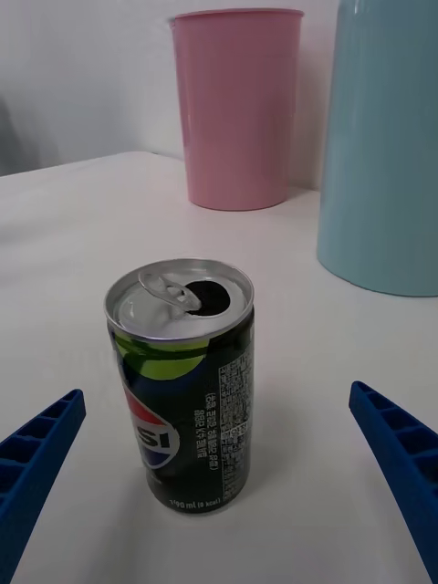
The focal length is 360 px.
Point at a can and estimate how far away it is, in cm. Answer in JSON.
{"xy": [184, 351], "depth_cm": 10.8}
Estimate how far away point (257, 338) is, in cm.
26.6
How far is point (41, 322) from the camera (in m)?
0.293
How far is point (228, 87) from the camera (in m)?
0.421
